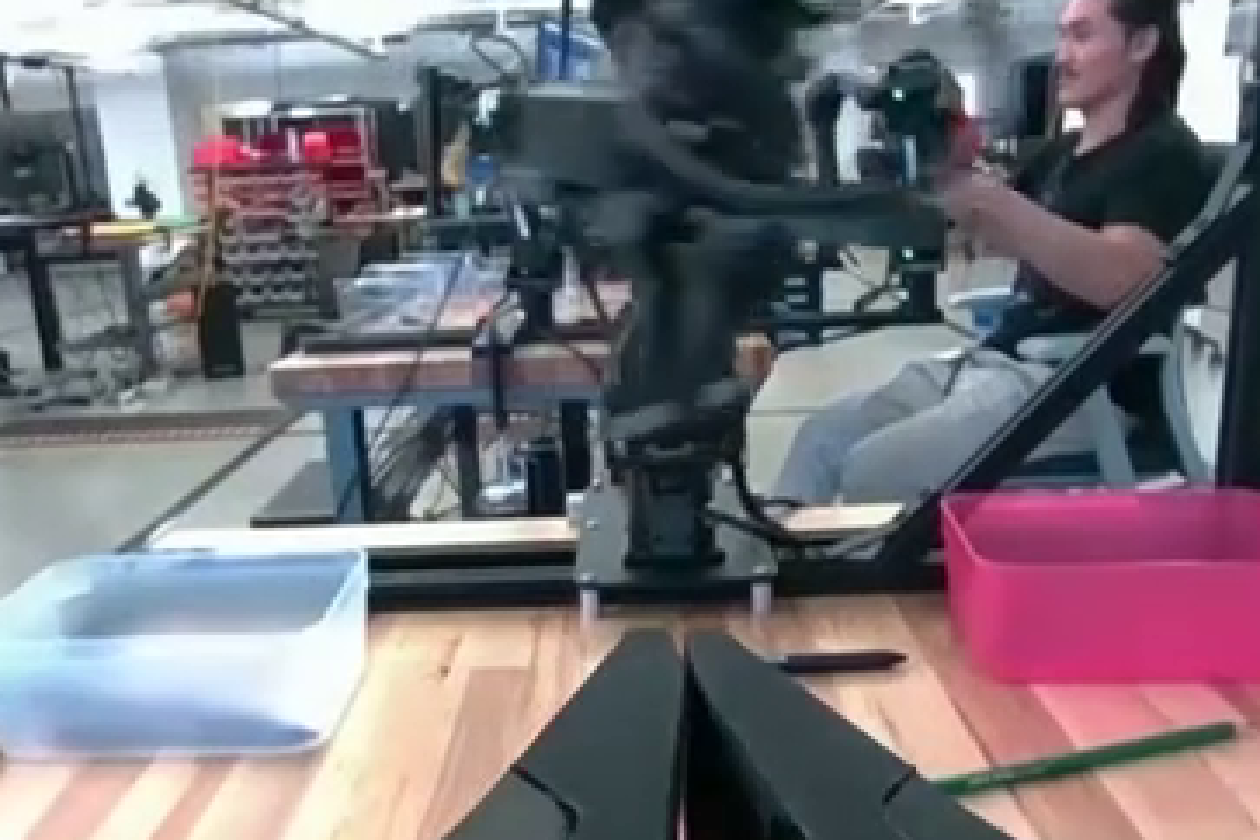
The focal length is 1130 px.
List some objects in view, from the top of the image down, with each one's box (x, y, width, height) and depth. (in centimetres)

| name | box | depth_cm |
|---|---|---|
| clear plastic bin | [337, 253, 170, 77] | 217.3 |
| wooden workbench | [267, 285, 507, 239] | 174.6 |

